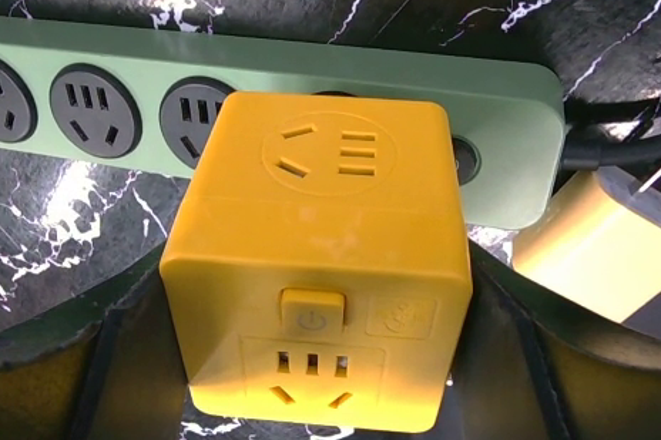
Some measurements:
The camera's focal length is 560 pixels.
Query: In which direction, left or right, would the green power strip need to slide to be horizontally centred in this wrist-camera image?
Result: Left.
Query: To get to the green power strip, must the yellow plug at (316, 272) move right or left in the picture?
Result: Right.
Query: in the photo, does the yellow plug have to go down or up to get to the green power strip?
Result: Up.
